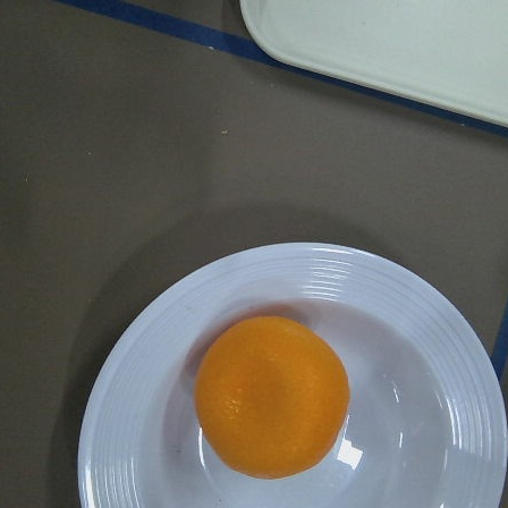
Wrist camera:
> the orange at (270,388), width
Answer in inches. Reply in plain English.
The span of the orange at (270,388) from edge to edge is 2.9 in.
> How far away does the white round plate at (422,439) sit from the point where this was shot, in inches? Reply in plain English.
The white round plate at (422,439) sits 11.4 in from the camera.
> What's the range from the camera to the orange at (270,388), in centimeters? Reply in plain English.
The camera is separated from the orange at (270,388) by 24.5 cm.
